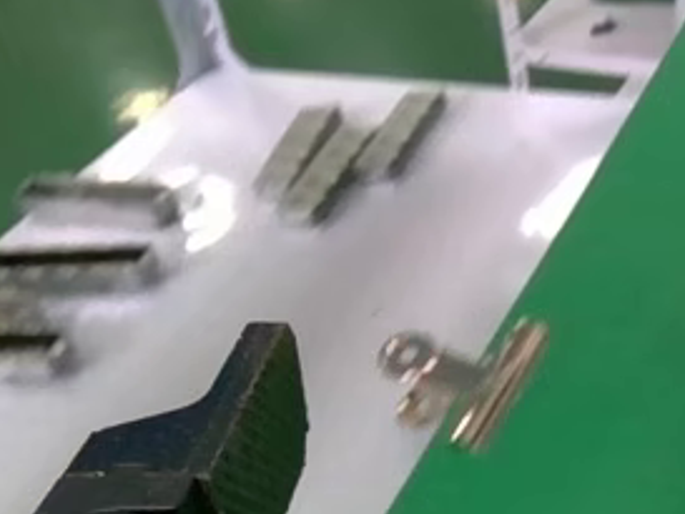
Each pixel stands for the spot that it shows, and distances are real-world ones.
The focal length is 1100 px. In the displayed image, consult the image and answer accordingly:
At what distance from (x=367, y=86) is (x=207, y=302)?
288 mm

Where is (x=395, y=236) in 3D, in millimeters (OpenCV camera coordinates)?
(39, -14, 759)

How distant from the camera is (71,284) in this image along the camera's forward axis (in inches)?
30.91

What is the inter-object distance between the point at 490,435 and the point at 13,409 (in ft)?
1.214

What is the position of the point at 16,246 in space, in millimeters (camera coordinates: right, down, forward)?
(-227, -7, 849)

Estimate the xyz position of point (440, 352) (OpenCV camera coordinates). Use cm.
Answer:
(4.4, 4.2, 47.8)

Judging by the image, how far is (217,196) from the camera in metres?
0.854

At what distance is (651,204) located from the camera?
533 mm

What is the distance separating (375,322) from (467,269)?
2.83 inches

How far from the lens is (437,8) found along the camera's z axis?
9.207 feet

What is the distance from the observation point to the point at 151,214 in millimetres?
830

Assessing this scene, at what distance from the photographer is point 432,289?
70.2 centimetres

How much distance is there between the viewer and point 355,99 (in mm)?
928

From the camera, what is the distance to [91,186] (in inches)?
33.83

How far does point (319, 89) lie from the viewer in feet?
3.147
